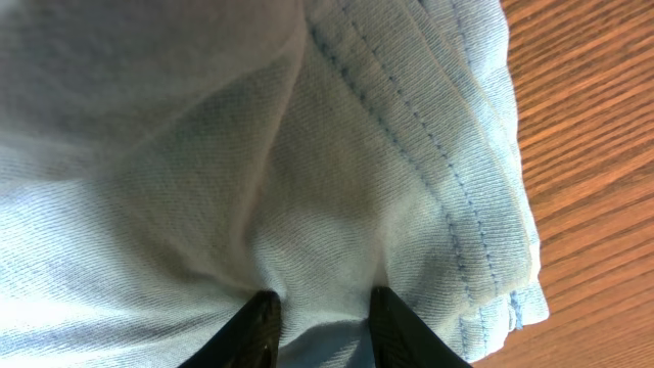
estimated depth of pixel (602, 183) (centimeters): 9
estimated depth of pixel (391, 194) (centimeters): 8
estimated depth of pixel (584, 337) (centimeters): 14
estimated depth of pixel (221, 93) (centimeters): 6
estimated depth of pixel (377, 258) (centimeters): 9
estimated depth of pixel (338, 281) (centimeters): 9
